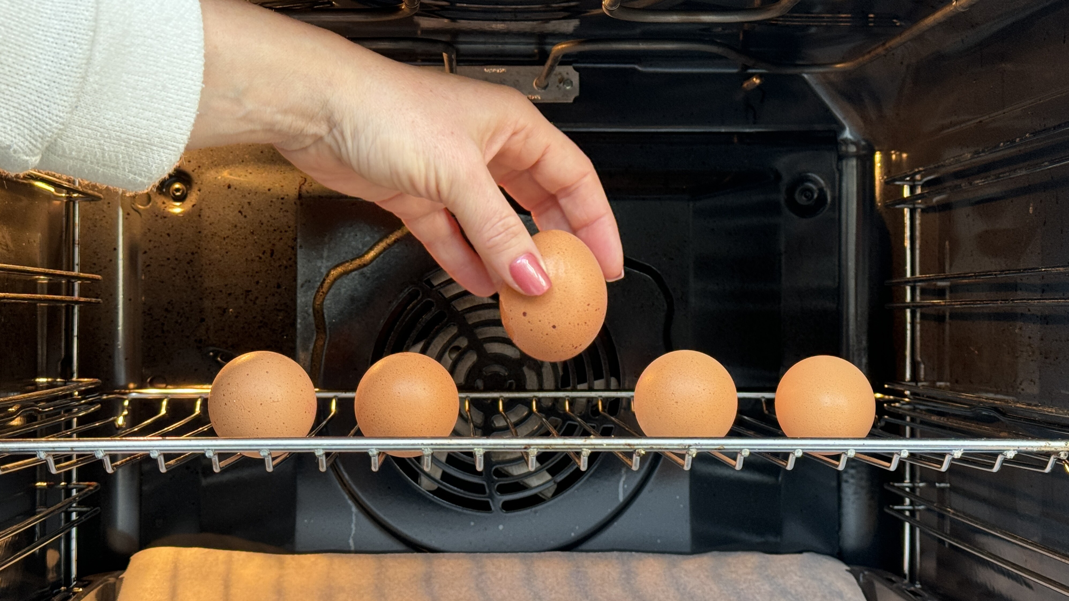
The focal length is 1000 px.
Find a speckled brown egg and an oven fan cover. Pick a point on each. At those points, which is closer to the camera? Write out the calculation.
Speckled brown egg: at (560, 303), depth ~ 40.9 cm
Oven fan cover: at (504, 476), depth ~ 53.1 cm
Depths: 40.9 < 53.1
Answer: speckled brown egg
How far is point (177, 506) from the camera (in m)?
0.50
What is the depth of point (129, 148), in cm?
33.9
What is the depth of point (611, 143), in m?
0.51
